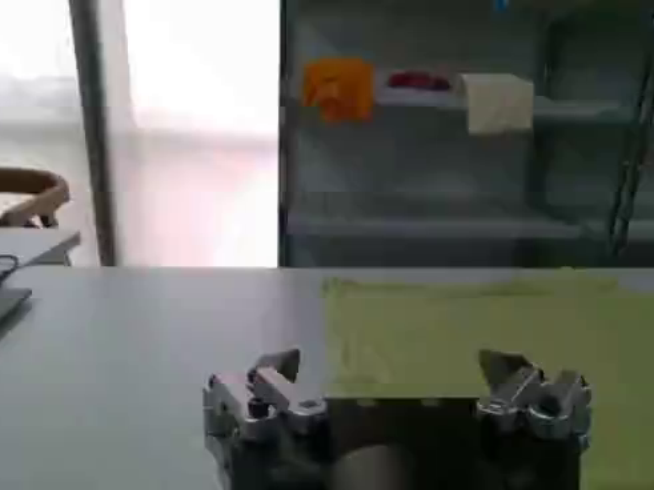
Are the camera and the surface at 191,143 less than 3.9 metres apart? Answer yes or no. yes
Looking at this photo, is the surface at 157,260 farther from the camera than the surface at 533,139? Answer yes or no. yes
So how far is the surface at 91,231 from the surface at 538,252? Measure in metres. No need to be exact. Tell me briefly. About 1.7 metres, straight-line.
Give me the range from the camera to the surface at 378,197. Measure in metres. No need to be exact. Tell me briefly. Roughly 1.5 metres.
Report the depth value at the surface at 91,231. Measure in metres. No need to be exact. Tell me briefly. About 1.8 metres from the camera.
